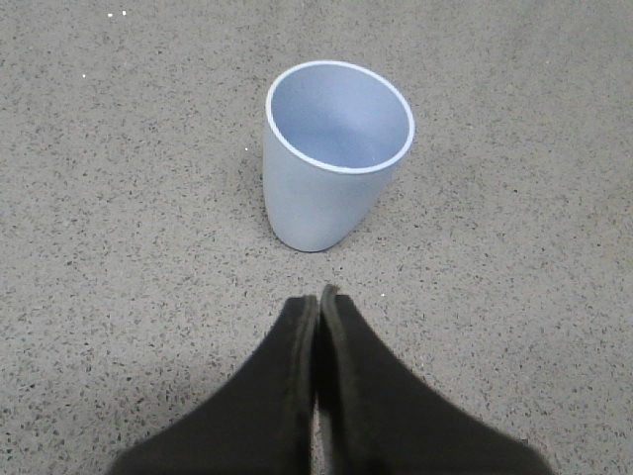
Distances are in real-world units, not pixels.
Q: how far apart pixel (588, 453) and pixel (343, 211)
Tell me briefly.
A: The 3D distance between pixel (588, 453) and pixel (343, 211) comes to 7.9 inches.
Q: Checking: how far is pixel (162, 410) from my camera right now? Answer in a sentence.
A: From the look of it, pixel (162, 410) is 10.0 inches from the camera.
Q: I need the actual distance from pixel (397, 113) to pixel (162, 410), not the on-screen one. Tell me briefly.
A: The estimated distance from pixel (162, 410) to pixel (397, 113) is 7.9 inches.
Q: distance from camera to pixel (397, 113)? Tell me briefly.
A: Measured from the camera, pixel (397, 113) is 10.5 inches away.
